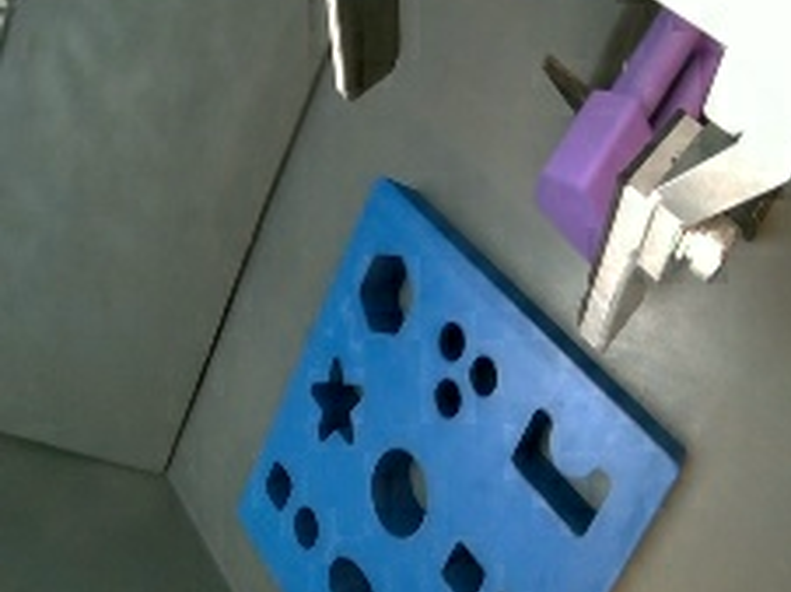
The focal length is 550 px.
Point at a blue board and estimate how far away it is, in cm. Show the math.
Position in the image: (446, 495)
Opposite edges: (285, 397), (607, 587)
Apparent size = sqrt((607 - 285)^2 + (587 - 397)^2) = 374 px
True size ≈ 23.9 cm
Distance from the camera = focal length * true size / apparent size = 550 * 23.9 / 374 = 35.1 cm
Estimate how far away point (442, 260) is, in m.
0.35
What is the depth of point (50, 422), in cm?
49.7
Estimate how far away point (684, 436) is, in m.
0.32
